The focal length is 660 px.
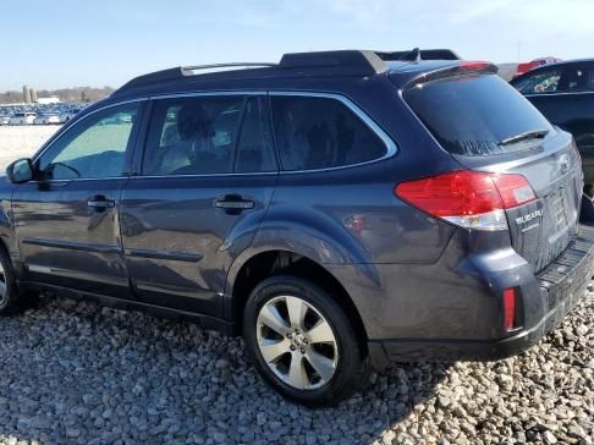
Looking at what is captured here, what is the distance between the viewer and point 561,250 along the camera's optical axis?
3.49m

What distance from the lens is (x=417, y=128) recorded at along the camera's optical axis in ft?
10.1

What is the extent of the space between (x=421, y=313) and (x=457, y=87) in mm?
1215

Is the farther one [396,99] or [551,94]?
[551,94]

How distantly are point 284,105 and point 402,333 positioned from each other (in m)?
1.34

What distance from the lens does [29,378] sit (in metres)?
4.10

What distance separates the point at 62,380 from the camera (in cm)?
405

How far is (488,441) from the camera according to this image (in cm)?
319

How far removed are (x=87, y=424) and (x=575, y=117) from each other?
242 inches

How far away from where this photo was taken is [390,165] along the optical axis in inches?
121

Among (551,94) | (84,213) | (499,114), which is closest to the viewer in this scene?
(499,114)

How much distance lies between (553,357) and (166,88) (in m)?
2.82

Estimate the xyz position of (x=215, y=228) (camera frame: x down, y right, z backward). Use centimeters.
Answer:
(3, -45, -365)

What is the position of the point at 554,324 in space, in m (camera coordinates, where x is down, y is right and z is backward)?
(0.49, 1.24, -3.23)

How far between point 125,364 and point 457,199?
95.8 inches

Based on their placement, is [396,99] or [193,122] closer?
[396,99]

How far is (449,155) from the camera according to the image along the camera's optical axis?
9.88 ft

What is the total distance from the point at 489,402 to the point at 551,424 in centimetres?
33

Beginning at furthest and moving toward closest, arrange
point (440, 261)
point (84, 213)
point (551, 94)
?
point (551, 94)
point (84, 213)
point (440, 261)

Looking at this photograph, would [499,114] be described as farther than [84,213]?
No

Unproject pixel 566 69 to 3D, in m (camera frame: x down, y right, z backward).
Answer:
(-1.95, 3.42, -8.60)

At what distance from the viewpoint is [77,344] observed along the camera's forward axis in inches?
179

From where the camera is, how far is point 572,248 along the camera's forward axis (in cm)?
360
